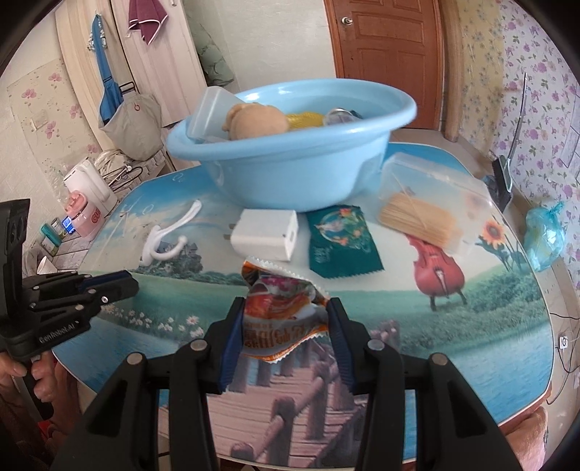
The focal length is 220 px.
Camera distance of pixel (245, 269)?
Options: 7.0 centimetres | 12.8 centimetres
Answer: 12.8 centimetres
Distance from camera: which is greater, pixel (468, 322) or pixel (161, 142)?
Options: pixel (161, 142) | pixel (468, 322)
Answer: pixel (161, 142)
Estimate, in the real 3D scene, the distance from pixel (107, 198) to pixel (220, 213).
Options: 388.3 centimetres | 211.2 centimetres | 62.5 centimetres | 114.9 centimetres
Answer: 62.5 centimetres
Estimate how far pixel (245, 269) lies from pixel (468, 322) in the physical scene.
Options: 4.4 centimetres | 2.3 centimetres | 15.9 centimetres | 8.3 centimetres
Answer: 15.9 centimetres
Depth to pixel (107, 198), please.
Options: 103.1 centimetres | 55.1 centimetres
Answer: 55.1 centimetres
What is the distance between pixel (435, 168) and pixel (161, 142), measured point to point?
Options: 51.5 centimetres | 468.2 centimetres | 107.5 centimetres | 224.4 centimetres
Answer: 107.5 centimetres
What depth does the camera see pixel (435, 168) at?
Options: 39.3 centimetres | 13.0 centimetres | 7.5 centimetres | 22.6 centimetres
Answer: 13.0 centimetres
